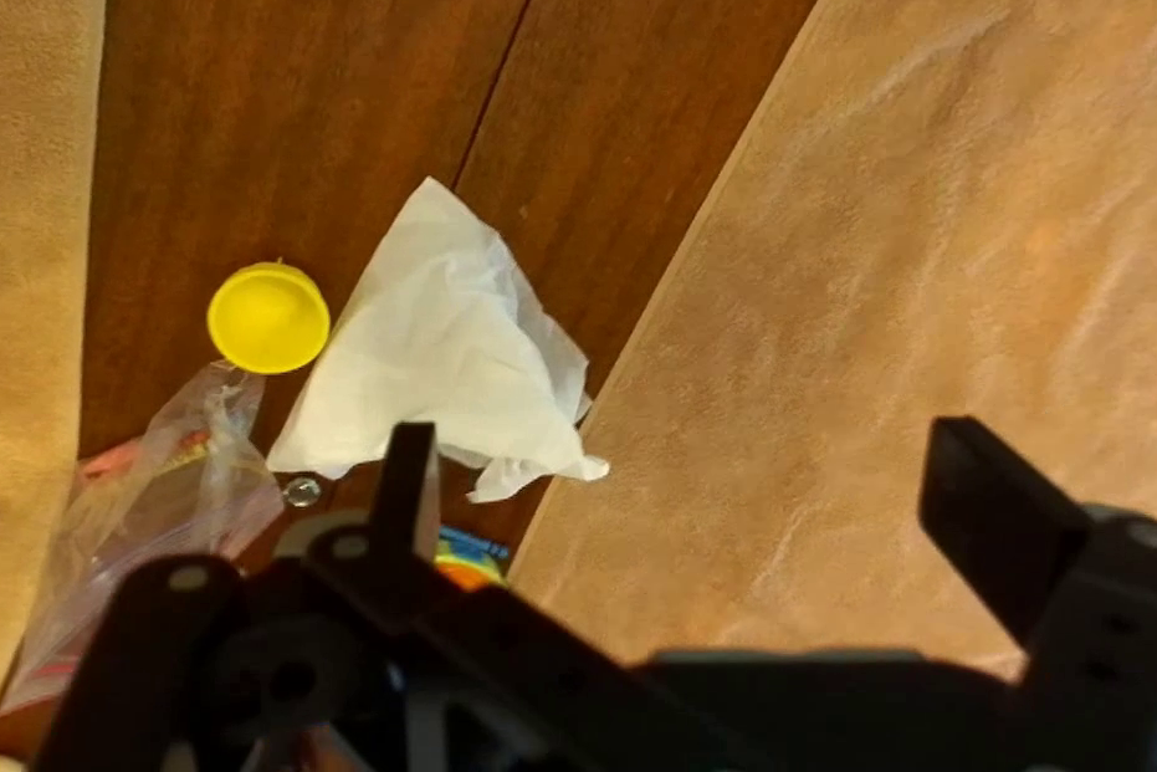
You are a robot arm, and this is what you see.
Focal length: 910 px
Width across the yellow bowl at (269, 318), please. Answer in centimetres. Roughly is fine. Approx. 6 cm
Guess how far the yellow bowl at (269, 318) is from the lens. Answer in centimetres. Roughly is fine. Approx. 48 cm
please estimate depth for the white cloth at (448, 351)
Answer in centimetres. Roughly is fine. Approx. 52 cm
